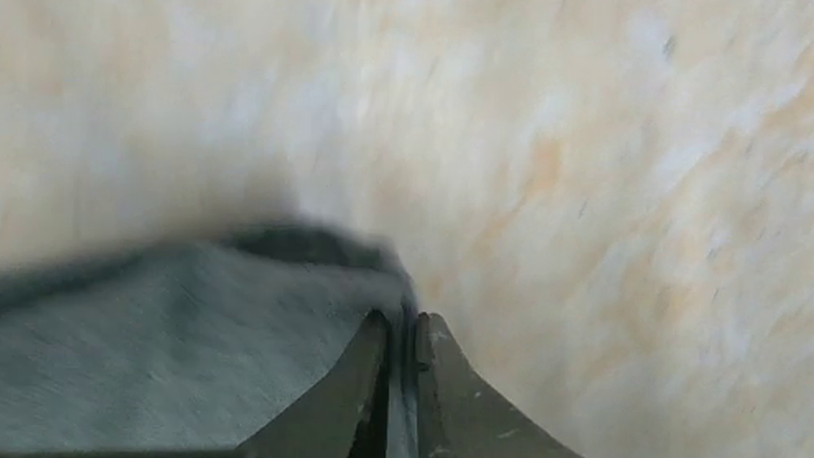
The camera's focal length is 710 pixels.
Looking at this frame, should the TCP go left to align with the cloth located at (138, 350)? yes
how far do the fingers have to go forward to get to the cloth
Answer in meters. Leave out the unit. 0.018
